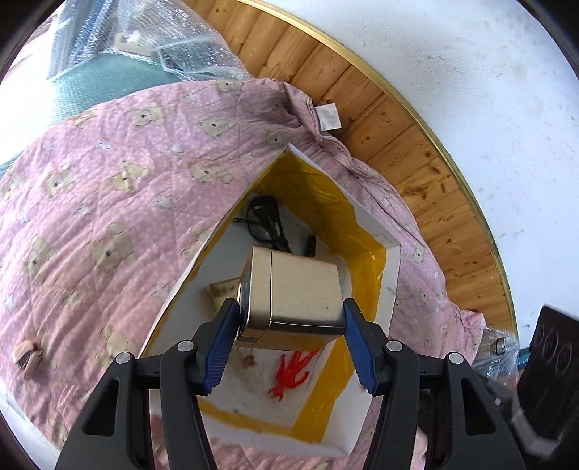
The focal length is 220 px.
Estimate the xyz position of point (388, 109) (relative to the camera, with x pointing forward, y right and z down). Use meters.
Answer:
(0.379, 0.211, -0.291)

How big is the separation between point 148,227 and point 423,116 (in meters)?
0.540

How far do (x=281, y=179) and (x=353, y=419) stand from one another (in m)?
0.322

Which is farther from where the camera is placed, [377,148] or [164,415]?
[377,148]

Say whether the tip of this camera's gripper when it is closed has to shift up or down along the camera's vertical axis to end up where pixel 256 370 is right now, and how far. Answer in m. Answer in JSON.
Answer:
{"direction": "down", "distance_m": 0.129}

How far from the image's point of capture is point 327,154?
49.0 cm

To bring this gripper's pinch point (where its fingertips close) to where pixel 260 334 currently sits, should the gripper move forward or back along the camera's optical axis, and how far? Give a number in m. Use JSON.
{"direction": "back", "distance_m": 0.028}

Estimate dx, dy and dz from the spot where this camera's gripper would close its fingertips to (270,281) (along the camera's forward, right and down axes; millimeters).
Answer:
(-23, -9, -17)

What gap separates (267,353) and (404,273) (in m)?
0.380

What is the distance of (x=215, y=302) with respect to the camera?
24.4 centimetres

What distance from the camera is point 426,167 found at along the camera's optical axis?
16.43 inches

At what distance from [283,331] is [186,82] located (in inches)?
18.13

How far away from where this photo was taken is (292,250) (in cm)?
35.2

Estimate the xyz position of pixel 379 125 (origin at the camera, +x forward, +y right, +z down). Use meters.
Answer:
(0.415, 0.200, -0.265)

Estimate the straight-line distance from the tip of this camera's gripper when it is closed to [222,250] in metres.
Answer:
0.189

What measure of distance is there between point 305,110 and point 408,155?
0.254 m

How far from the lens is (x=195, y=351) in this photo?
0.229 feet

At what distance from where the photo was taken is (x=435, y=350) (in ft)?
1.560

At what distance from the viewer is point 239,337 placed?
10.9 centimetres

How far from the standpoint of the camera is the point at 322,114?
428mm

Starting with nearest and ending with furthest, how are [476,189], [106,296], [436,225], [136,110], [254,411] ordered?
[106,296] < [254,411] < [136,110] < [476,189] < [436,225]

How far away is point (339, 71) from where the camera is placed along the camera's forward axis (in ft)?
1.207

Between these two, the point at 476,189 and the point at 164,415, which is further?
the point at 476,189

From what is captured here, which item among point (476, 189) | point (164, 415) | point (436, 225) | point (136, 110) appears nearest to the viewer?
point (164, 415)

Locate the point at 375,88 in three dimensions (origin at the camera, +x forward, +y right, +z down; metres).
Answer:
(0.359, 0.182, -0.333)

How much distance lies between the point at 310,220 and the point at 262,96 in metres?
0.293

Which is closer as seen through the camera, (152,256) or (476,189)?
(152,256)
